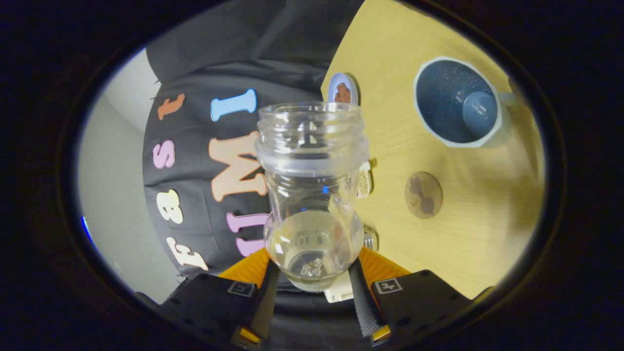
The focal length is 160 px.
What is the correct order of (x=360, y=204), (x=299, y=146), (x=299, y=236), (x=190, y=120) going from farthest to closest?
(x=190, y=120) > (x=360, y=204) > (x=299, y=236) > (x=299, y=146)

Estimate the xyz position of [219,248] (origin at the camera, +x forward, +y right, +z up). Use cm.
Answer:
(71.8, -55.3, -43.8)

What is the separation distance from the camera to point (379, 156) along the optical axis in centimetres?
34.5

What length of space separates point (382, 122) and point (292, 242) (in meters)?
0.326

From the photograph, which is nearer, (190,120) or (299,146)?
(299,146)

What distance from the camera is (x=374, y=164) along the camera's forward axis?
1.220 feet

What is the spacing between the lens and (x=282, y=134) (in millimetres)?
62

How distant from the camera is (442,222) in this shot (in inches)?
6.80

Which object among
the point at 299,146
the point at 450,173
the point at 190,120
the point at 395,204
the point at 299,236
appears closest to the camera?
the point at 299,146

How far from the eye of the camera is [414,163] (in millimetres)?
232

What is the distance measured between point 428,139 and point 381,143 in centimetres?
14.0

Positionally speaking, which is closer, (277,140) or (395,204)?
(277,140)

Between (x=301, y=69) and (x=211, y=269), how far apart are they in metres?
1.535

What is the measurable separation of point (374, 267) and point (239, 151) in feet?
2.555

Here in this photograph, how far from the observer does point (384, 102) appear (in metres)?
0.276

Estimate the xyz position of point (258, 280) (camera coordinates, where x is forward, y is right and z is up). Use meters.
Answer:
(0.078, -0.036, -0.072)

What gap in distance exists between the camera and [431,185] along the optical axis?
0.197 meters

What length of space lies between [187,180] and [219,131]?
1.156ft

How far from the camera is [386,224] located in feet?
1.097

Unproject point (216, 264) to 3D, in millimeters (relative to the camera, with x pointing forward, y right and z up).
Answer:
(719, -623, -591)

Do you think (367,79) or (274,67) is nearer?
(367,79)

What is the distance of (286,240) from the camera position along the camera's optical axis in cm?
9.3

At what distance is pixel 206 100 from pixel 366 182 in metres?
0.999
